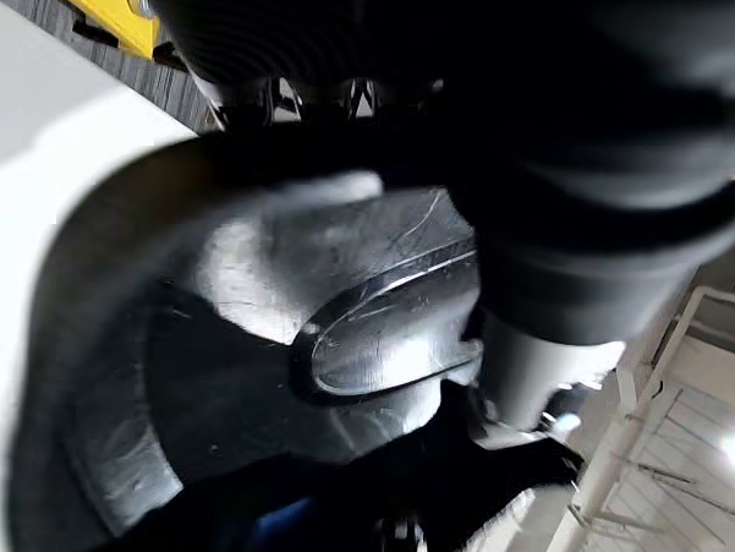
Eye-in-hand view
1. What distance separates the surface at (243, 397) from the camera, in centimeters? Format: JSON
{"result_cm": 15}
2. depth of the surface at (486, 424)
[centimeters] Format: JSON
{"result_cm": 11}
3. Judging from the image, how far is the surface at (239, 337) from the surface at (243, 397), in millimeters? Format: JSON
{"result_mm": 27}
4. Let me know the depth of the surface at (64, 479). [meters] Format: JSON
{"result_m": 0.12}
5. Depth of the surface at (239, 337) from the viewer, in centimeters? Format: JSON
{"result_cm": 15}
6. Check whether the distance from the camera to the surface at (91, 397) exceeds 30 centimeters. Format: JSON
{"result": false}
